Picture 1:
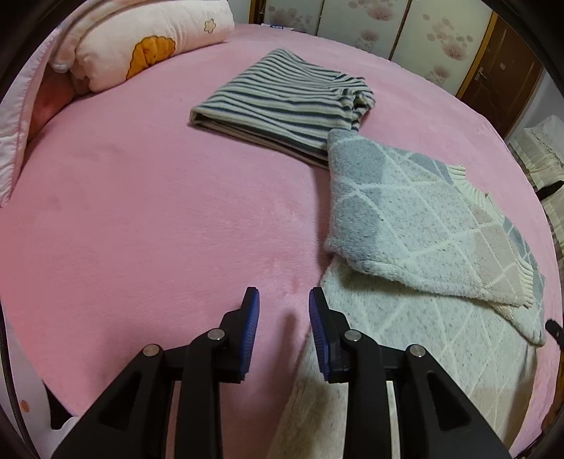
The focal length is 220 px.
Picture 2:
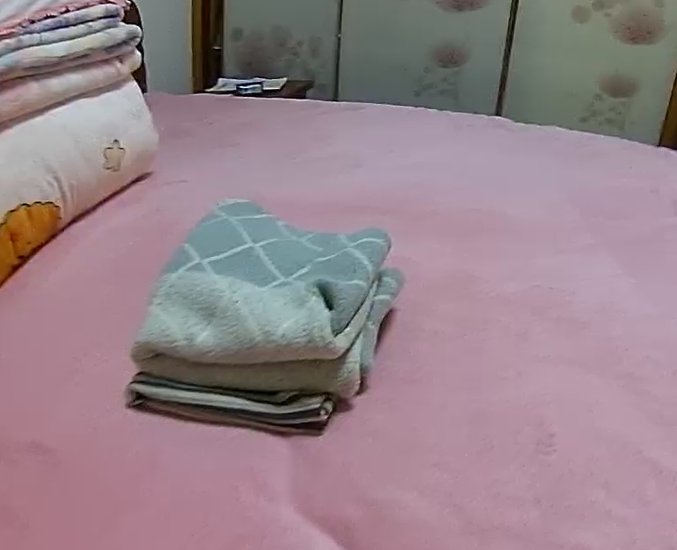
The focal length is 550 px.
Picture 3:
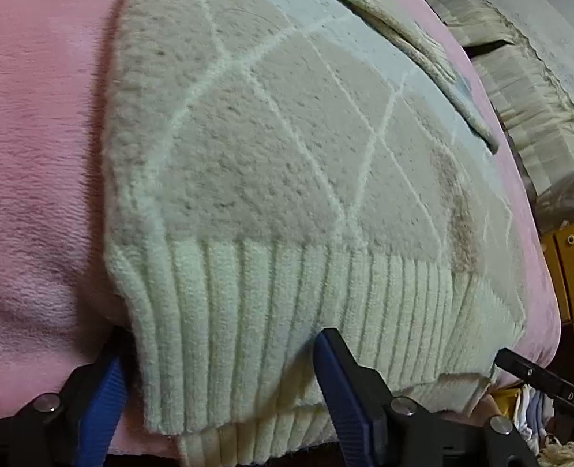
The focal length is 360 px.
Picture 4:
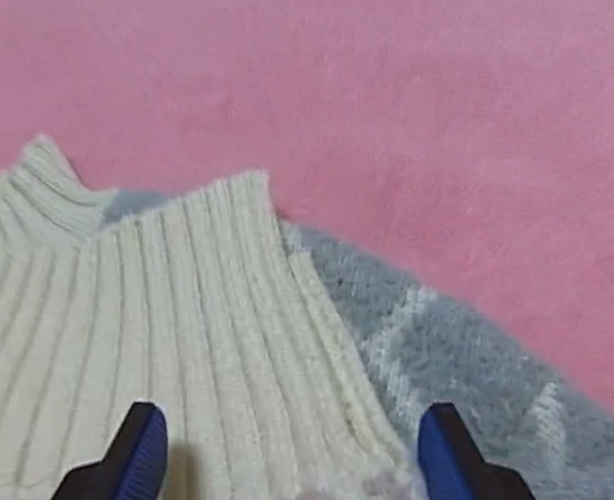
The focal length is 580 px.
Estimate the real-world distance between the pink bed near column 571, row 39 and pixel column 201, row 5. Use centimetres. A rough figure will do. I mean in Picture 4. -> 17 cm
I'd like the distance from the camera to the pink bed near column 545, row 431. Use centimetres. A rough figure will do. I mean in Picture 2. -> 47 cm
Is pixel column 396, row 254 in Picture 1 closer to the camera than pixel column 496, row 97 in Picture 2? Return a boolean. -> true
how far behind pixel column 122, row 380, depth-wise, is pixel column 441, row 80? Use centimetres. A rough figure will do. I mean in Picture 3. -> 25 cm
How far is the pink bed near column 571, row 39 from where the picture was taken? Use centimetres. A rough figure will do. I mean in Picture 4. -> 19 cm
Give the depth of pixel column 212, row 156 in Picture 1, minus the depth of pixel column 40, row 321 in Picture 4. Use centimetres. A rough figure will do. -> 6 cm
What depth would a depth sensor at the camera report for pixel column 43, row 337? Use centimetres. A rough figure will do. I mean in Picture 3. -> 7 cm
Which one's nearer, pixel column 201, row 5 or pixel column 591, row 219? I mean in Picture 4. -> pixel column 591, row 219
